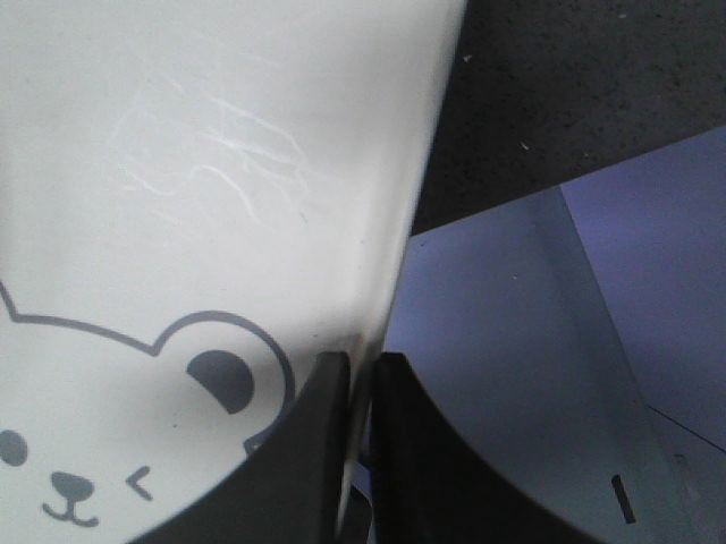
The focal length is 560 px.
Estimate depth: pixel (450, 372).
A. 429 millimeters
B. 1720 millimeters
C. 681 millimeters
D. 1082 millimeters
D. 1082 millimeters

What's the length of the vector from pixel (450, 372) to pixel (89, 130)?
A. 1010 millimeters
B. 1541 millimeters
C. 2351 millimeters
A. 1010 millimeters

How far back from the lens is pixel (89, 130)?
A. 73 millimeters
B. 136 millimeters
B. 136 millimeters

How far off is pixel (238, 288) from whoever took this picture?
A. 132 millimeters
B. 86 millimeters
A. 132 millimeters

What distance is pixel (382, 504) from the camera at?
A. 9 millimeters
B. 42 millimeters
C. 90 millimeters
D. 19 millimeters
C. 90 millimeters

